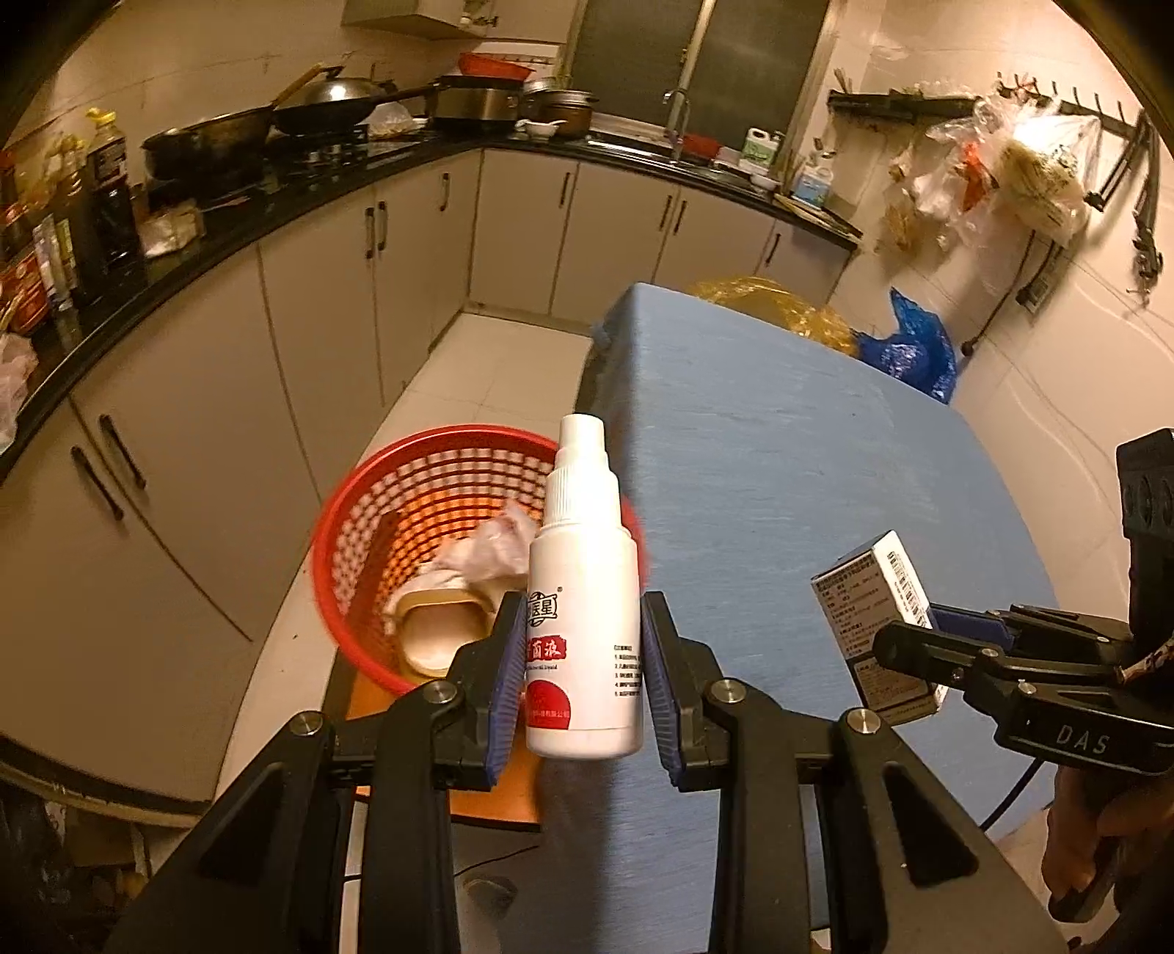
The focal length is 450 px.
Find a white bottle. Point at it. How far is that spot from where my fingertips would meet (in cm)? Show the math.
Where the fingertips would meet: pixel (583, 604), depth ≈ 13.1 cm
White bottle: pixel (585, 710), depth ≈ 9.6 cm
Forward = object depth - fingertip depth = 9.6 - 13.1 = -3.5 cm
Right of the fingertips ≈ 0.0 cm
Down from the fingertips ≈ 1.7 cm
Total distance = √(forward² + right² + down²) = √((-3.5)² + 0.0² + 1.7²) = 3.9 cm
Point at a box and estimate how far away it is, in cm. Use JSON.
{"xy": [870, 588], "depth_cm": 14.6}
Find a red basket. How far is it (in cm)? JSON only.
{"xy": [438, 481], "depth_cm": 34.0}
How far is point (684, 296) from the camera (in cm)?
59.5
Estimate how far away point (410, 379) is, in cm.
143.0
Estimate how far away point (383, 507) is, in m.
0.309
